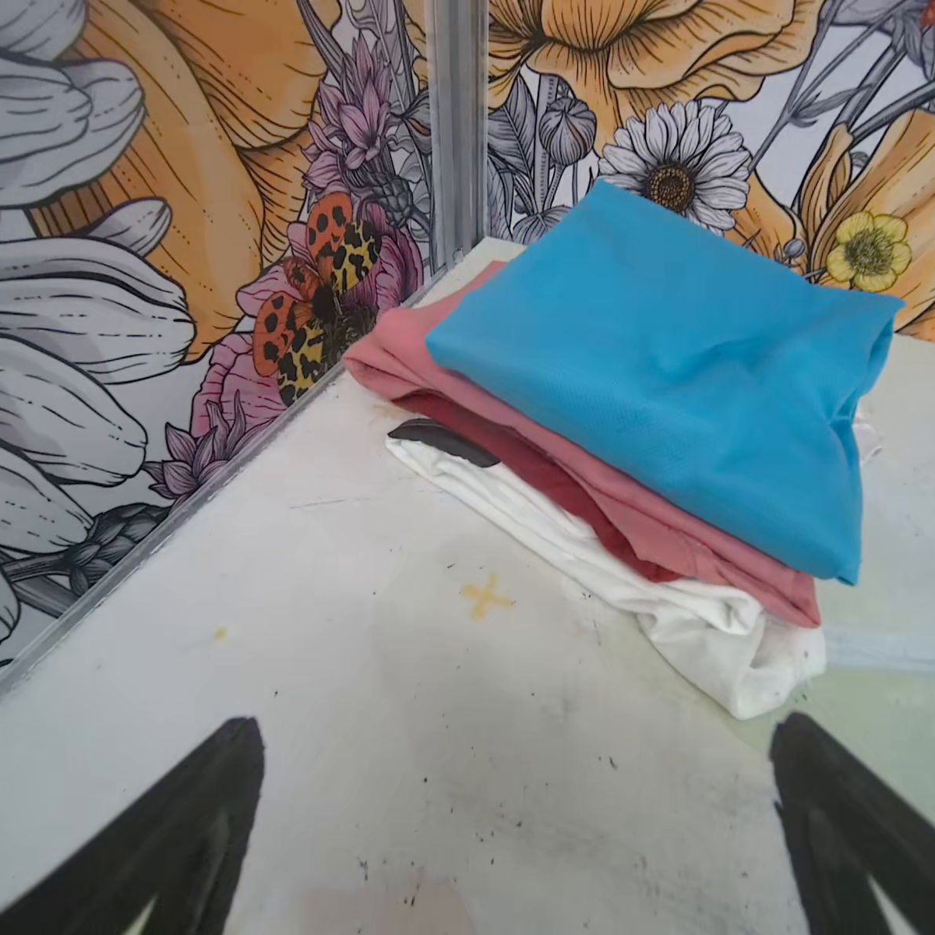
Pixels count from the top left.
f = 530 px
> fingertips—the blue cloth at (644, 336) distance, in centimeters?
17.7 cm
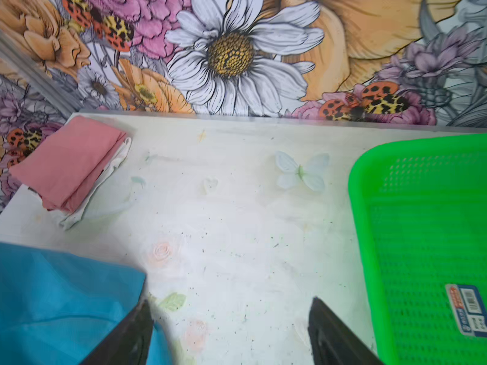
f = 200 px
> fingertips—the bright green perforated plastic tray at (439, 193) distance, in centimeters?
39.1 cm
